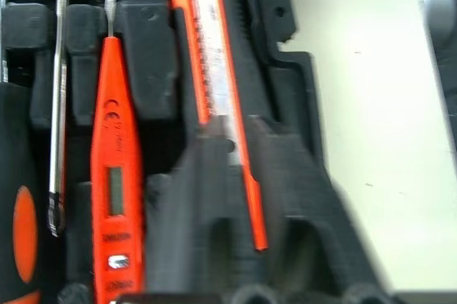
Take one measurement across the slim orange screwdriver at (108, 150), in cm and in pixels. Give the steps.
Real size: about 1.7 cm
Edges: (91, 151), (139, 150)
Size in the image = sqrt((139 - 91)^2 + (151 - 150)^2) = 48 px
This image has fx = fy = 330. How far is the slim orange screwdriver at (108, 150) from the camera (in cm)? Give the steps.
Distance = focal length * real size / size in the image = 330 * 1.7 / 48 = 11.7 cm
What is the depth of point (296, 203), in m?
0.07
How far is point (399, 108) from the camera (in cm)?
16.4
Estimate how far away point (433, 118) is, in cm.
16.5
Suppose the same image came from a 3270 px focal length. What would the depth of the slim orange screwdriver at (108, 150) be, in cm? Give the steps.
Distance = focal length * real size / size in the image = 3270 * 1.7 / 48 = 115.8 cm
